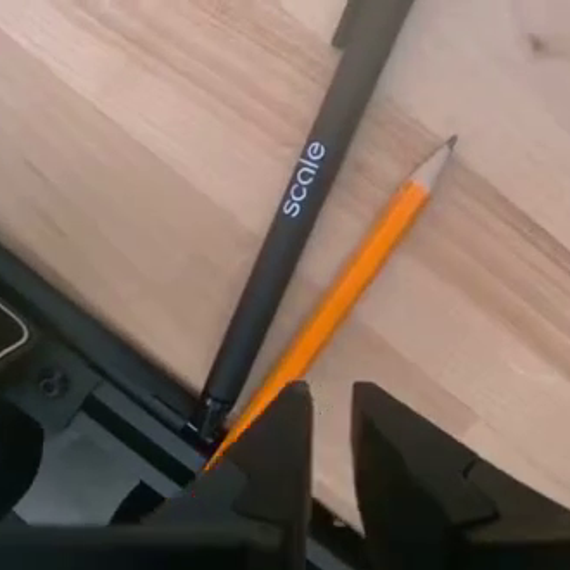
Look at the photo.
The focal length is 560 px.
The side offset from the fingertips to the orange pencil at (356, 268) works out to 0.9 centimetres to the right.
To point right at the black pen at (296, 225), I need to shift 0.6 centimetres to the left and 2.7 centimetres up.
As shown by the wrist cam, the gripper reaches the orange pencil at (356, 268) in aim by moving up.
